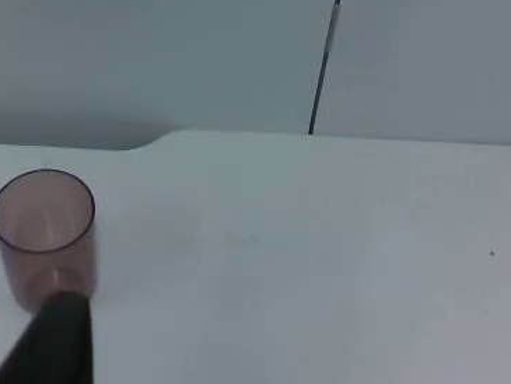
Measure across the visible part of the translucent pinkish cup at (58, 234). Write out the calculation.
Physical size ≈ 6.4 cm
Opposite edges: (0, 250), (92, 225)
Size in the image = √((92 − 0)² + (250 − 225)²) = 95 px
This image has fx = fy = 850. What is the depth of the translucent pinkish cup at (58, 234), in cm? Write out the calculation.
Distance from the camera = focal length × physical size ÷ size in the image = 850 × 6.4 ÷ 95 = 57.3 cm
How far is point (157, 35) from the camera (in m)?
0.672
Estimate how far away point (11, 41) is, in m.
0.693
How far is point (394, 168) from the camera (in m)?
0.721
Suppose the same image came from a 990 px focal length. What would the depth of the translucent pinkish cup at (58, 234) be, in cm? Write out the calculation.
Distance from the camera = focal length × physical size ÷ size in the image = 990 × 6.4 ÷ 95 = 66.7 cm
